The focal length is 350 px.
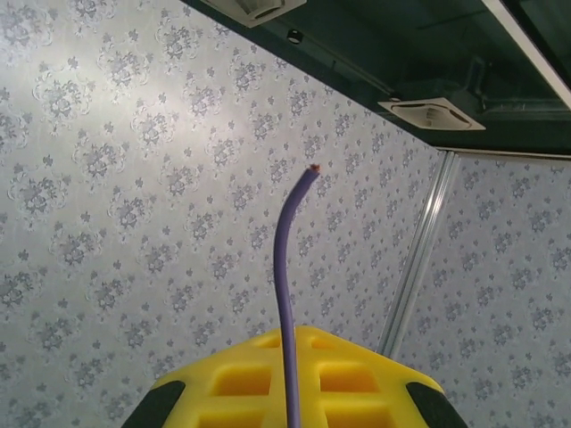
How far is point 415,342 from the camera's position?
91.0 centimetres

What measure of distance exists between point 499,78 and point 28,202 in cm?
429.3

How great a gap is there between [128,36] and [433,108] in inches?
148.51

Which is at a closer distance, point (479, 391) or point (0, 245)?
point (0, 245)

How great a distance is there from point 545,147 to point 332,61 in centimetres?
232.2

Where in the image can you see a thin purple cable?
(281, 267)

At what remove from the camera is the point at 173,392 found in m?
0.061

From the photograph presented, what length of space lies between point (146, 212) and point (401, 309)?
0.708 meters

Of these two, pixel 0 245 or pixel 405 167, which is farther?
pixel 405 167

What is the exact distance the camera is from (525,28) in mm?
1993

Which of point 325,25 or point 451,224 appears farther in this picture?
point 325,25

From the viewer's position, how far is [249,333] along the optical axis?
698 mm

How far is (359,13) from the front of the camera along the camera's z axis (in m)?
3.040

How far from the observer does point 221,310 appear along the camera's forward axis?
0.650 metres

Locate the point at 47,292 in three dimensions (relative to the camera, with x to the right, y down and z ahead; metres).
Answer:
(-0.337, 0.109, 0.482)

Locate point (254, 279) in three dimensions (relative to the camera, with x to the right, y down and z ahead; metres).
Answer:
(-0.068, 0.126, 0.677)

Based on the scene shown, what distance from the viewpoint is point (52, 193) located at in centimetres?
46.1

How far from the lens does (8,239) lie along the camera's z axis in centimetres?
44.5
